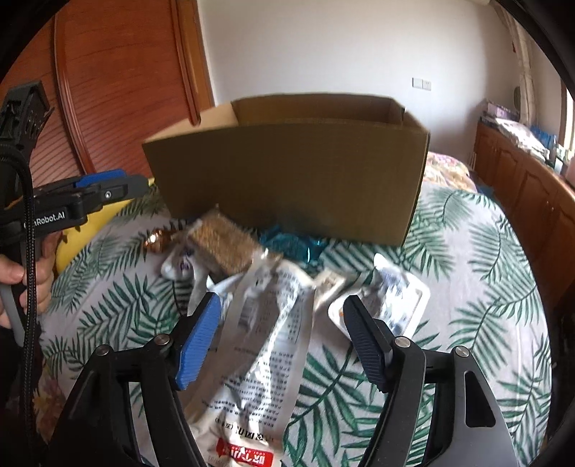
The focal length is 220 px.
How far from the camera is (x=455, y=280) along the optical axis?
163 mm

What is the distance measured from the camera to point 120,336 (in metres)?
0.16

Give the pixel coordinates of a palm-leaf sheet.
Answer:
(478, 273)

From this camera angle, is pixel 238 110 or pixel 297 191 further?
pixel 238 110

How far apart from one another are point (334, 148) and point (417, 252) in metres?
0.14

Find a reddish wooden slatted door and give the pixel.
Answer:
[119, 72]

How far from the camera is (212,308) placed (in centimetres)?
10.1

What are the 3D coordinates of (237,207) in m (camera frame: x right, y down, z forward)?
(-0.048, -0.033, 0.237)

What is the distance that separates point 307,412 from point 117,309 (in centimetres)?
21.1

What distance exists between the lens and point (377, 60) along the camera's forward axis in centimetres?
121.3

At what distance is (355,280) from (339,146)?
114 mm

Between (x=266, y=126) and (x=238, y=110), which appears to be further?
(x=238, y=110)

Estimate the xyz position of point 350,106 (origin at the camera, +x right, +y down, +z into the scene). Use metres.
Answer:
(0.116, -0.219, 0.310)

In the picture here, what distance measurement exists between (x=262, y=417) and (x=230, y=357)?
0.148 ft

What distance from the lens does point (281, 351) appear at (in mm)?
126

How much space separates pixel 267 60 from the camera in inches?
57.98

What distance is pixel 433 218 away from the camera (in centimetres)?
23.1

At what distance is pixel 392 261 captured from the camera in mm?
195

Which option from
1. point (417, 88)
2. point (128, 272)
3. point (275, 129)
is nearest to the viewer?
point (275, 129)
